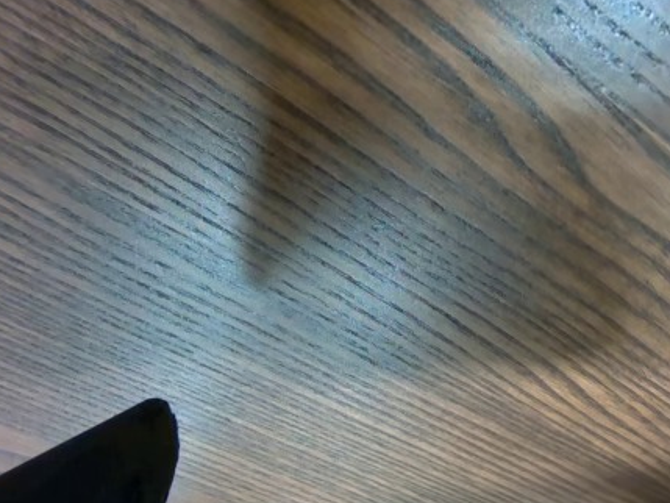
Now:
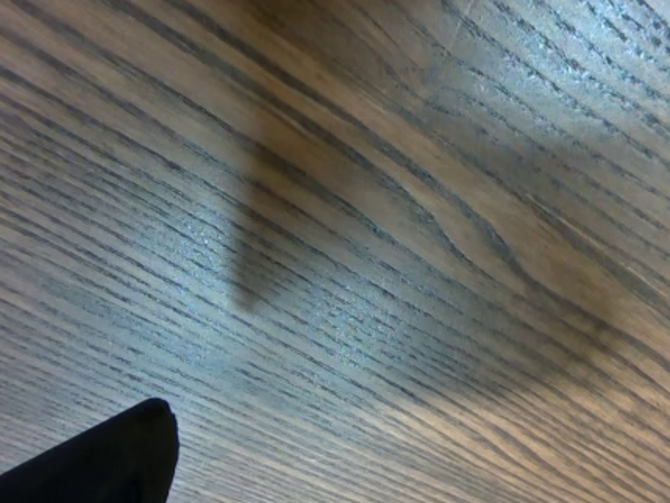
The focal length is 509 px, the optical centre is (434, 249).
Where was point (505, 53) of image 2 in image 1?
out of view
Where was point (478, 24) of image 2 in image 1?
out of view
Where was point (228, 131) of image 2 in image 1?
[265, 6]
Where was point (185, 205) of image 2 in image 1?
[215, 96]
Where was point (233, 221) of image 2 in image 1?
[269, 116]
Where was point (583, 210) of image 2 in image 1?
[663, 110]
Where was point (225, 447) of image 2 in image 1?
[257, 373]
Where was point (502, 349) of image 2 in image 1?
[557, 272]
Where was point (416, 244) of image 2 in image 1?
[471, 148]
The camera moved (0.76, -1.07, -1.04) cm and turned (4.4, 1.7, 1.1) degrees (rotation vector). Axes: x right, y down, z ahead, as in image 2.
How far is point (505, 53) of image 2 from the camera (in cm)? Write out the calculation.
In image 1: out of view, so can't triangulate
Depth: about 9.0 cm
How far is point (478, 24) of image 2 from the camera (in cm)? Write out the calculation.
In image 1: out of view, so can't triangulate
Depth: about 8.7 cm
